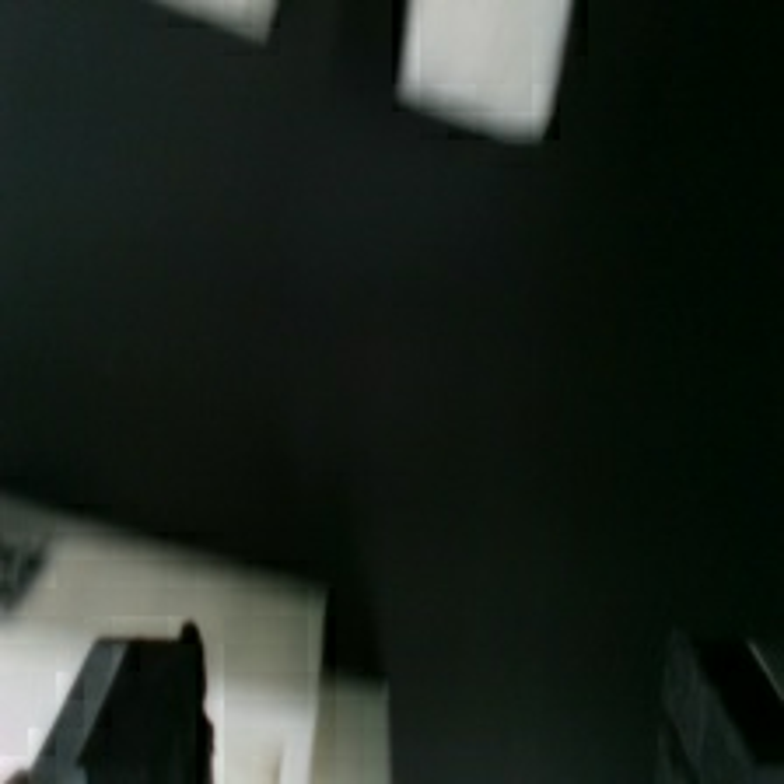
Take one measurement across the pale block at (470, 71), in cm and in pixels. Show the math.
Physical size ≈ 3.3 cm
Opposite edges: (397, 71), (561, 71)
Size in pixels = 561 - 397 = 164 px
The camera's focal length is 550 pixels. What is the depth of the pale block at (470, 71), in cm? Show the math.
Distance = focal length * physical size / size in pixels = 550 * 3.3 / 164 = 11.1 cm
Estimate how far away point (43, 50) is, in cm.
13.4
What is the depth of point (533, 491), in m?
0.158
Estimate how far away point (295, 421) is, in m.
0.150
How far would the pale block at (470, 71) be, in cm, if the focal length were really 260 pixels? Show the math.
Distance = focal length * physical size / size in pixels = 260 * 3.3 / 164 = 5.2 cm
